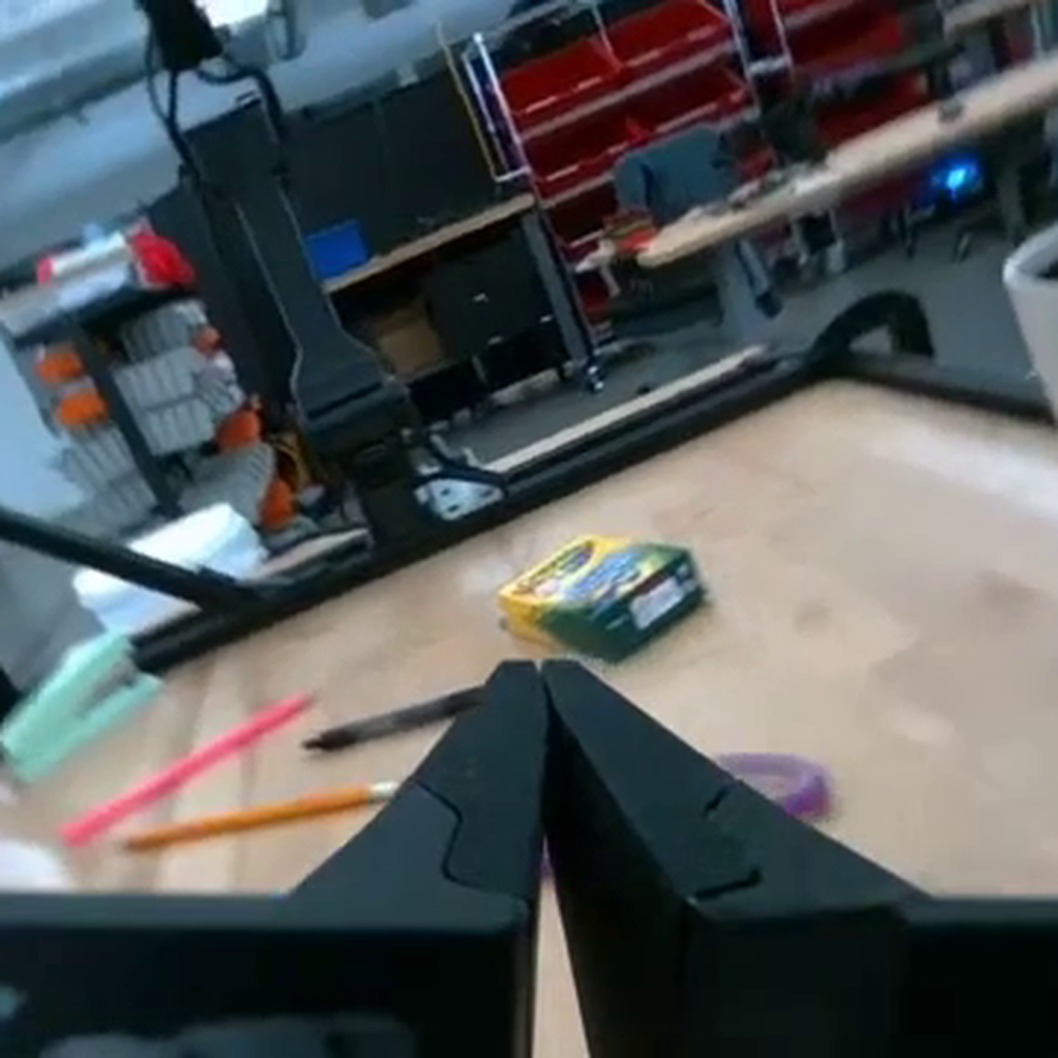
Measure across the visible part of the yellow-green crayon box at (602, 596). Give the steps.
Actual span ~ 9.0 cm
Edges: (538, 640), (674, 547)
Span in the image = sqrt((674 - 538)**2 + (640 - 547)**2) = 165 px
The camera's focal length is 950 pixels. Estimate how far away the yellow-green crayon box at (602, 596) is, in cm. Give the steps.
Distance = focal length * actual span / span in the image = 950 * 9.0 / 165 = 51.8 cm
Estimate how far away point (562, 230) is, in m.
4.581
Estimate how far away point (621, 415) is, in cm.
89.3
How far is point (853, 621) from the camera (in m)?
0.437
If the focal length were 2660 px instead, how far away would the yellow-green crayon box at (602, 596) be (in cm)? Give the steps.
Distance = focal length * actual span / span in the image = 2660 * 9.0 / 165 = 145.1 cm
